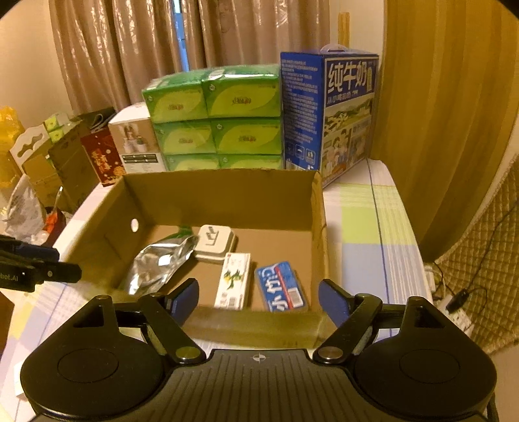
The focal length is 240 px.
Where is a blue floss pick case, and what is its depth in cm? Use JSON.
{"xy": [282, 287], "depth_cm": 31.5}
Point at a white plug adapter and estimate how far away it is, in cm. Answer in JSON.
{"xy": [214, 242], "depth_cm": 38.1}
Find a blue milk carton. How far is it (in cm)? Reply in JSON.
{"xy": [327, 110], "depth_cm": 36.6}
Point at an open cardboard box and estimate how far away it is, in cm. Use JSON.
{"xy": [220, 191], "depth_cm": 37.8}
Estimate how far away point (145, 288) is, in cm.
32.8
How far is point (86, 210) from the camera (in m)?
0.52
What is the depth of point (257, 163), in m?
0.48
